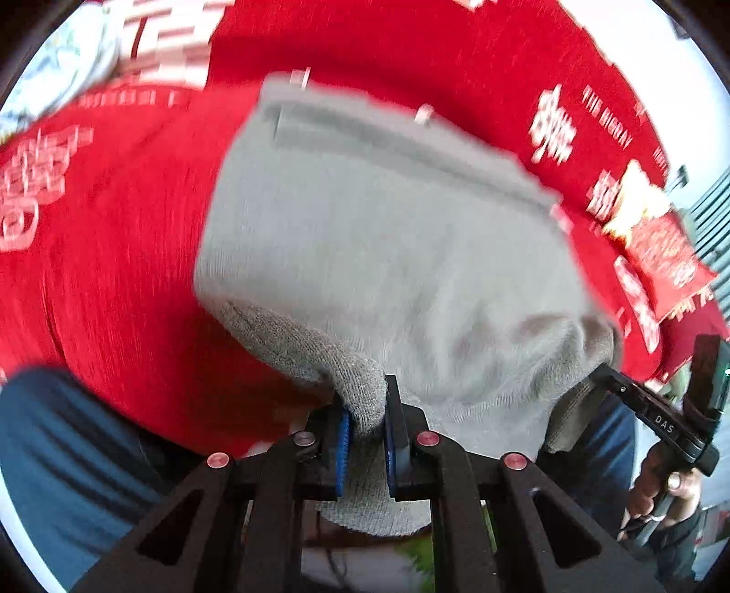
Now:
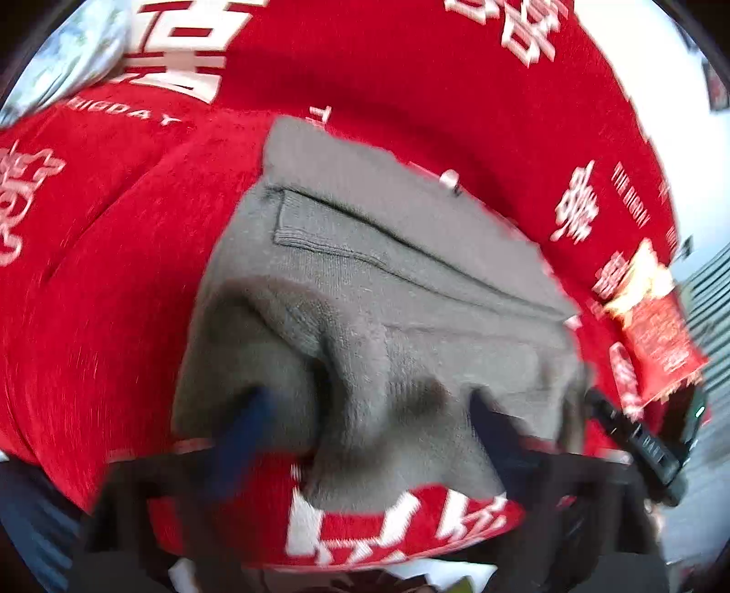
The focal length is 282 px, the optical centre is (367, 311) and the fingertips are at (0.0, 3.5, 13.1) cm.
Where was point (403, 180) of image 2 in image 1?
[379, 108]
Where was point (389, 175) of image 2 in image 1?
[367, 106]
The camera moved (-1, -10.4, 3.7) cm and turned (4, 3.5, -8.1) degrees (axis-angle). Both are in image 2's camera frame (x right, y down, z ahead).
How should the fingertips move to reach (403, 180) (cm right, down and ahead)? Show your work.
Same point in image 1: (379, 108)
Lens distortion: too large to triangulate
Depth ≈ 31.3 cm
Right of the camera ≈ 4.3 cm
Down from the camera ≈ -15.8 cm
From the fingertips = (right, down, depth) - fingertips = (4.3, -15.8, 31.3) - (0.0, 3.5, 13.1) = (4.3, -19.3, 18.2) cm
Between the fingers? no
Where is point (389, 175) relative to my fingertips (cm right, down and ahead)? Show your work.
Same point in image 1: (367, 106)
Lens distortion: too large to triangulate
Depth ≈ 30.0 cm
Right of the camera ≈ 2.6 cm
Down from the camera ≈ -15.8 cm
From the fingertips = (right, down, depth) - fingertips = (2.6, -15.8, 30.0) - (0.0, 3.5, 13.1) = (2.6, -19.3, 16.9) cm
Between the fingers? no
